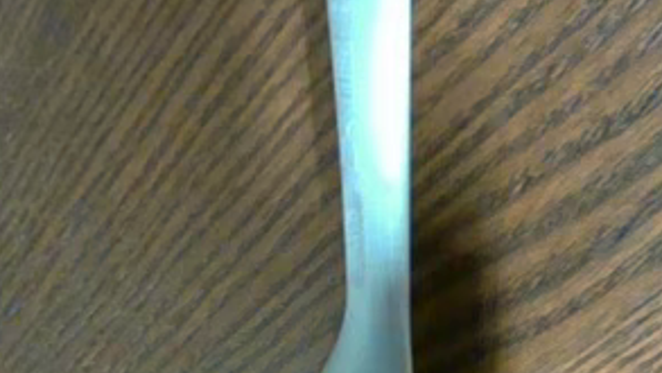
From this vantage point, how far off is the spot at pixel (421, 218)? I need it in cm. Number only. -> 10.1
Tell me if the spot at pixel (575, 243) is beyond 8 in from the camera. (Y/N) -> N.
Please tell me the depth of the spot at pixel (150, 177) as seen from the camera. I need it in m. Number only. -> 0.117
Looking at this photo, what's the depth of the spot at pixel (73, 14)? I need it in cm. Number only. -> 11.6
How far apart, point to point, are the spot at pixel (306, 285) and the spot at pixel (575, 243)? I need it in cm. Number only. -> 4.0
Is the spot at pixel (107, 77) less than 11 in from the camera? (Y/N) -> Y.
